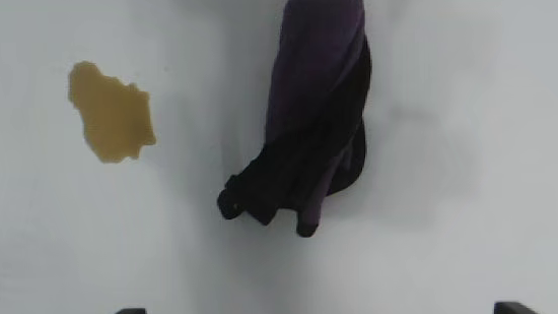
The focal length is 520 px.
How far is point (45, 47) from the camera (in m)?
0.342
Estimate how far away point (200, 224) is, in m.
0.316
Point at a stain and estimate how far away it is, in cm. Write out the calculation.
Pixel: (115, 109)
Opposite edges: (105, 76), (119, 162)
Size in the image = sqrt((119 - 105)**2 + (162 - 76)**2) = 87 px
True size ~ 5.3 cm
Distance from the camera = focal length * true size / size in the image = 520 * 5.3 / 87 = 31.7 cm
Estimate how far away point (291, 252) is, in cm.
29.6
